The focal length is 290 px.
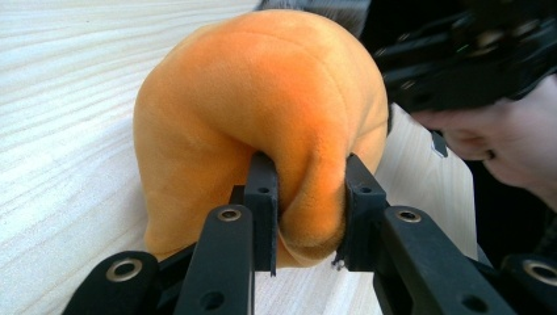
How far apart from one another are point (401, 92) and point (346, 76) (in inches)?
4.35

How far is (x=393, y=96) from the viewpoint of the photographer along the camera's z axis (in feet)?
0.613

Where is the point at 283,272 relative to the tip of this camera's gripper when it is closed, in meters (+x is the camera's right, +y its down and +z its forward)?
(-0.007, 0.060, 0.055)

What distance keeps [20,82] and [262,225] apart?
17.6cm

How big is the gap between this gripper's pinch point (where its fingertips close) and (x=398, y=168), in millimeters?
227

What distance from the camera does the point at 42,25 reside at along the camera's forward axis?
0.635 feet

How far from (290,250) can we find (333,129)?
0.130ft

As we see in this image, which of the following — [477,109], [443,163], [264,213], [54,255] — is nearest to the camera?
[264,213]

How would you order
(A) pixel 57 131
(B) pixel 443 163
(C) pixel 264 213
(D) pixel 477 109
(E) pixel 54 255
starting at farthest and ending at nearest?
(B) pixel 443 163 > (D) pixel 477 109 > (A) pixel 57 131 > (E) pixel 54 255 > (C) pixel 264 213

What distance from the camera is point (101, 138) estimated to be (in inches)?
6.48

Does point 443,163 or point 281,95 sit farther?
point 443,163

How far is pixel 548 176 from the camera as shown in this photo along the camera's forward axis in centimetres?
19.7

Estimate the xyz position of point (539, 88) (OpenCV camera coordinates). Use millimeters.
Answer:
(151, -40, 164)

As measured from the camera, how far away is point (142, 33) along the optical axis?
0.239 m

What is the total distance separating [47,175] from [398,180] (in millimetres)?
283

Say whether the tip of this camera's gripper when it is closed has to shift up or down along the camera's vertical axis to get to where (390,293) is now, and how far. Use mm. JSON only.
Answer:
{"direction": "down", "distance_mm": 25}

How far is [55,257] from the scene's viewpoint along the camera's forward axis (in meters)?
0.121

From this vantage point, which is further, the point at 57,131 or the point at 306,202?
the point at 57,131

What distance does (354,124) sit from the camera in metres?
0.084

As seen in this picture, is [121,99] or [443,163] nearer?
[121,99]

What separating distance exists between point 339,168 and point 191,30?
255 mm

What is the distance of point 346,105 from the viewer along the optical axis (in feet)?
0.258

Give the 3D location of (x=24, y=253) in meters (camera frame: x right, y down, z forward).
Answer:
(-0.105, 0.040, 0.117)

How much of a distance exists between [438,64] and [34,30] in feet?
0.856

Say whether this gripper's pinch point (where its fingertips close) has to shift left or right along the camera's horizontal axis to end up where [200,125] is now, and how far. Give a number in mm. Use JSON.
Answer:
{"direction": "left", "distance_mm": 34}

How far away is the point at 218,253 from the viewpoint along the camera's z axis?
0.191ft

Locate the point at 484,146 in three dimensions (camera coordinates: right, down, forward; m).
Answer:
(0.151, -0.008, 0.208)
